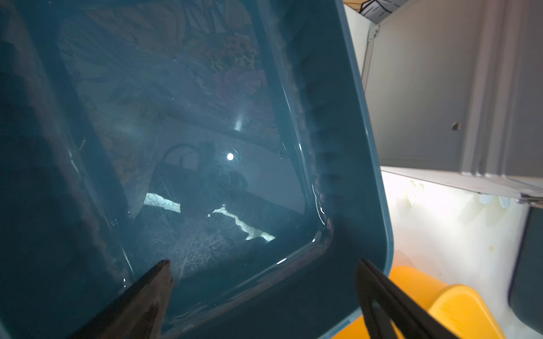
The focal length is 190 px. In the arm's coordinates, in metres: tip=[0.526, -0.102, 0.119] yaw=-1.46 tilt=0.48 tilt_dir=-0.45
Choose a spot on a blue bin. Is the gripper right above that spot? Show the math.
Blue bin: pixel (189, 146)
Going straight down, the gripper lands at: (238, 209)
Gap right in the image: about -0.046 m
Gap up in the image: about 0.060 m
Image right, in the arm's axes = (cos(yaw), sin(yaw)) = (cos(-1.46), sin(-1.46)) = (0.111, -0.994)
Image up, in the arm's axes = (-sin(yaw), cos(yaw)) = (0.994, 0.111)
Move = gap right * image right + gap up * image up = -0.046 * (0.111, -0.994) + 0.060 * (0.994, 0.111) = (0.055, 0.052) m
Goal = tip + move = (0.526, -0.102) + (0.055, 0.052) = (0.581, -0.050) m
Length of the move = sqrt(0.055^2 + 0.052^2) = 0.076 m
Lined up (within 0.02 m)? 0.076 >= 0.02, so no
